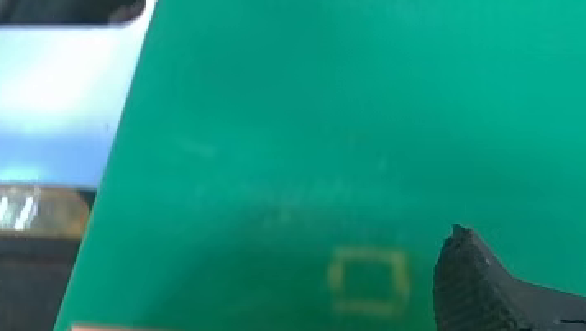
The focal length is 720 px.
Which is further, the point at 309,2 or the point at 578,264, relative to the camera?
the point at 309,2

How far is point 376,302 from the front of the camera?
1.141 feet

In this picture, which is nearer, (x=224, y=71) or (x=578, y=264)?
(x=578, y=264)

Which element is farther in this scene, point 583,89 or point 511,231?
point 583,89

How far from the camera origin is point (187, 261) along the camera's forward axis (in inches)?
14.26

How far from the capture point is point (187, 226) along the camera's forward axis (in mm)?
378

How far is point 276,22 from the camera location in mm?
506

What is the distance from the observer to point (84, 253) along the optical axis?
36.6 cm

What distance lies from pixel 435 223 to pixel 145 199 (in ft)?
0.508

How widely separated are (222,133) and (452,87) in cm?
14.3

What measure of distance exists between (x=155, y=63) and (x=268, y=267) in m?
0.185

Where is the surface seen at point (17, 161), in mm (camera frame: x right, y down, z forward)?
(-227, -4, 563)

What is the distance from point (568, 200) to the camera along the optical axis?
15.50 inches

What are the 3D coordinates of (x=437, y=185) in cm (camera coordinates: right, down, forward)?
(7.5, 1.2, 40.0)

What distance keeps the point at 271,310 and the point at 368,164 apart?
0.363 ft

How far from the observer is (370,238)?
374 millimetres

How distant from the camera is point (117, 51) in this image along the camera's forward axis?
2.191ft

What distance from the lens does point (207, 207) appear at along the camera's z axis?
38.8 cm

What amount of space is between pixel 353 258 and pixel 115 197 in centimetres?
13.6

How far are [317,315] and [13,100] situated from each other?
1.318 ft

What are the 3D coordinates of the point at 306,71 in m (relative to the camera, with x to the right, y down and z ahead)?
(0.006, -0.060, 0.468)
